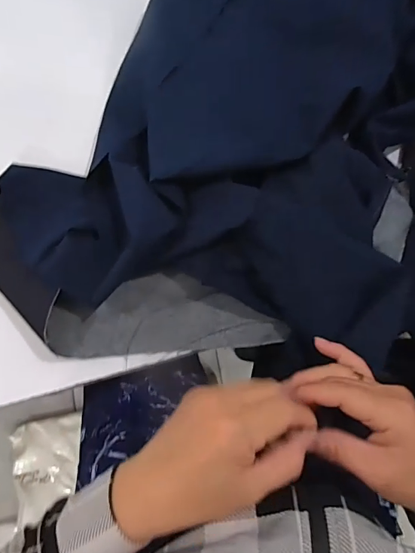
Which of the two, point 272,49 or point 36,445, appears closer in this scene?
point 272,49

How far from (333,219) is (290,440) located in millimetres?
208

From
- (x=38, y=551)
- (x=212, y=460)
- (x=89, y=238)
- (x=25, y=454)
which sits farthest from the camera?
(x=25, y=454)

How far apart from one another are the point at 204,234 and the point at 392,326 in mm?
200

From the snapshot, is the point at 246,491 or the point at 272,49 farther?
the point at 272,49

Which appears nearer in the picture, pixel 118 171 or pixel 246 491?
pixel 246 491

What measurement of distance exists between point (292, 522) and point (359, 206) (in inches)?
10.54

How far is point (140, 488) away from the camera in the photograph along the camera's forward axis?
0.249 meters

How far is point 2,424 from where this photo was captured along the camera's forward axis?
102.8 cm

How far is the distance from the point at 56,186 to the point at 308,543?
0.361 meters

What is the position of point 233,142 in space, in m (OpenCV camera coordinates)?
(0.024, -0.129, 0.401)

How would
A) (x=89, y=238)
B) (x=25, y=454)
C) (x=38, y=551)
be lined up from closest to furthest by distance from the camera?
(x=38, y=551) → (x=89, y=238) → (x=25, y=454)

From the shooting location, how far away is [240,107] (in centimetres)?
40.0

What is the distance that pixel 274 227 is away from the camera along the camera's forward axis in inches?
15.42

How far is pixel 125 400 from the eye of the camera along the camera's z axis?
1.494ft

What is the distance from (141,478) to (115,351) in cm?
17.0

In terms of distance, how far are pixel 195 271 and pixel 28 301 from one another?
0.158 meters

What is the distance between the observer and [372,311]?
0.399 meters

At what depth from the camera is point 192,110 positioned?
0.402 m

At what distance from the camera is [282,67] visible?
38.9 cm

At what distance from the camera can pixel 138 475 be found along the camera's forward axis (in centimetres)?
25.4

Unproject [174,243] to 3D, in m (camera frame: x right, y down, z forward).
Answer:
(-0.031, -0.031, 0.381)

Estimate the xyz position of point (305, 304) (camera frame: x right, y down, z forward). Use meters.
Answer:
(0.093, 0.026, 0.402)
